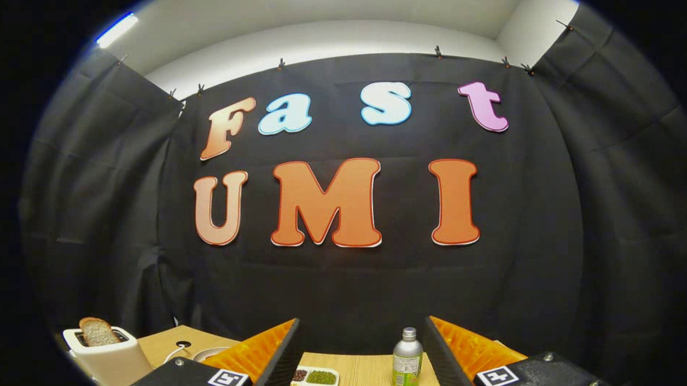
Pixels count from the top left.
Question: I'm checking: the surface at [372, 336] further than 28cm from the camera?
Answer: yes

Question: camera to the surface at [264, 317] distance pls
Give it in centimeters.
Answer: 73.9cm

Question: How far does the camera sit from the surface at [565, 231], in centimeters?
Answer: 58.8cm

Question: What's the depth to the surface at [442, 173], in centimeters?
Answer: 75.4cm

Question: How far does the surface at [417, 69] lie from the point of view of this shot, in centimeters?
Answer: 98.6cm

